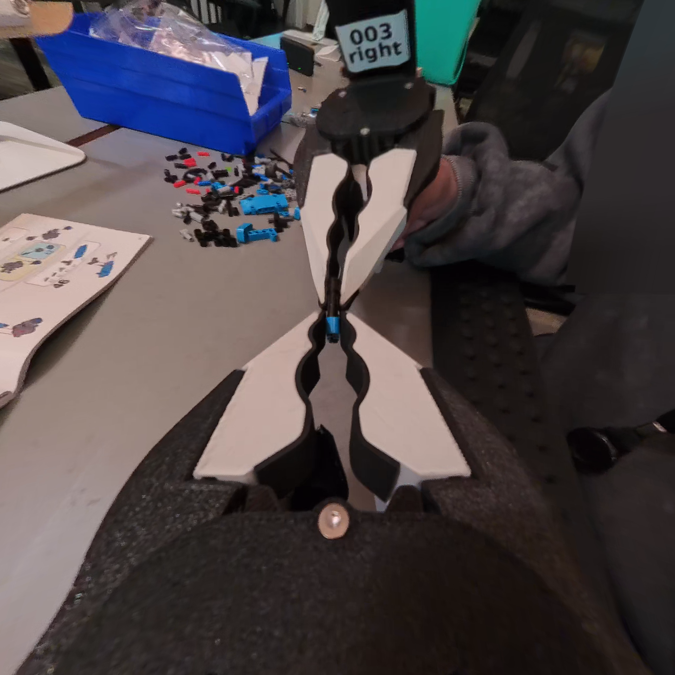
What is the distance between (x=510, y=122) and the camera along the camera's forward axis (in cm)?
106.9

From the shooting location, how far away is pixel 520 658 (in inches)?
1.48

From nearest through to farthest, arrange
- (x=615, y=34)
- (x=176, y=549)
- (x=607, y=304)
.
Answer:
(x=176, y=549) → (x=607, y=304) → (x=615, y=34)

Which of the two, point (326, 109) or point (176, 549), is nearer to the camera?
point (176, 549)

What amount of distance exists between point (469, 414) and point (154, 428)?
196 millimetres

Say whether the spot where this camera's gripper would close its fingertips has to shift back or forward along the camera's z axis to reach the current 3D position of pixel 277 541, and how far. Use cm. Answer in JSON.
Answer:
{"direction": "back", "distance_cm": 10.4}

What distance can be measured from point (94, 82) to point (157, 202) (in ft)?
0.79

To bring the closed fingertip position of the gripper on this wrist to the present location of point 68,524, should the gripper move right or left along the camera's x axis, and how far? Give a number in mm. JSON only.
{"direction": "left", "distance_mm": 145}

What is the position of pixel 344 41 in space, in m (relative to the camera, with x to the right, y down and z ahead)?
(0.004, -0.174, 0.167)

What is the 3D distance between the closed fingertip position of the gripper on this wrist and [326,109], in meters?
0.14

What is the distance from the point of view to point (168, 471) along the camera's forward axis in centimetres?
6.3

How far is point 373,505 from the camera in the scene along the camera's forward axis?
0.592 ft

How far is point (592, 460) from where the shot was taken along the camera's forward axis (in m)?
0.23

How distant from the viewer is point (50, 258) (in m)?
0.26

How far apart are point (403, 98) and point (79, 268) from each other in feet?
0.97

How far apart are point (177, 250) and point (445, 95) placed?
1.14 metres

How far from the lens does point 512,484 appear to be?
6.1cm

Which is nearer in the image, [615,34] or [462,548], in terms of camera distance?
[462,548]

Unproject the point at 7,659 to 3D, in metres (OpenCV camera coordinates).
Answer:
(-0.143, 0.139, 0.123)

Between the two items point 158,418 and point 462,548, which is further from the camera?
point 158,418

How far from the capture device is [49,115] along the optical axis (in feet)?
1.40

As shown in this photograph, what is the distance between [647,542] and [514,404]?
0.389ft

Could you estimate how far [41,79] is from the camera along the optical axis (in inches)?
61.24

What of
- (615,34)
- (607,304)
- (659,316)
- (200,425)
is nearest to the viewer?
(200,425)

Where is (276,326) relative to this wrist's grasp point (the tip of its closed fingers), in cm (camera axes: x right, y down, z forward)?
(-5.5, 0.4, 10.2)

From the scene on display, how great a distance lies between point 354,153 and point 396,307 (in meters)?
0.15

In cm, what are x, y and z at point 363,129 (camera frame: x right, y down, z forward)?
(1.6, -12.7, 17.3)
